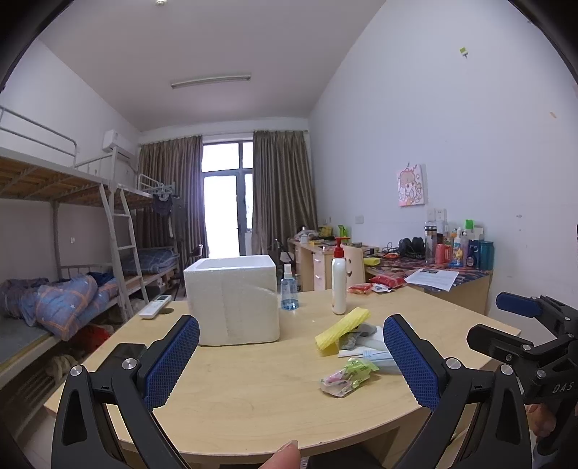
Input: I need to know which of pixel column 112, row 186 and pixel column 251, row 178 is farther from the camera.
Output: pixel column 251, row 178
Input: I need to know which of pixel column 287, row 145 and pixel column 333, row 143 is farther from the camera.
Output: pixel column 287, row 145
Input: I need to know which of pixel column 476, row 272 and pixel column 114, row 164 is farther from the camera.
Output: pixel column 114, row 164
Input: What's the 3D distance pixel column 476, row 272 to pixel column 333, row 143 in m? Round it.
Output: 2.6 m
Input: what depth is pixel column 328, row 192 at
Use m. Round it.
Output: 3.2 m
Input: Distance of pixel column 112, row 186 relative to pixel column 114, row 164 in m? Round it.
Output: 0.2 m
